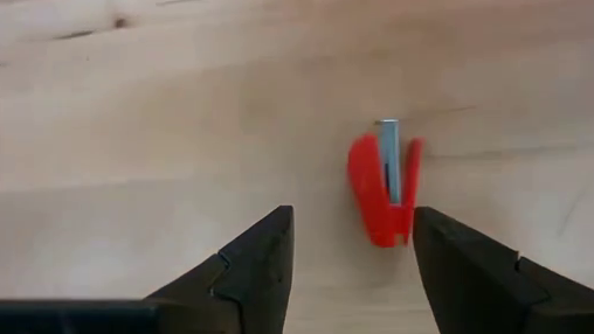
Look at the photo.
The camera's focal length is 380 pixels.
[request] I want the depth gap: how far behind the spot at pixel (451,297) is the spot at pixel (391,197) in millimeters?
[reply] 62 mm
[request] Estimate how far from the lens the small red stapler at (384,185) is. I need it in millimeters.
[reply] 138 mm
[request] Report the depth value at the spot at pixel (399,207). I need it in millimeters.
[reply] 139 mm
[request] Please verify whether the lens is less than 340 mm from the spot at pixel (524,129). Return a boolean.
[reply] true
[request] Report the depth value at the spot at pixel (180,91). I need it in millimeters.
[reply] 162 mm
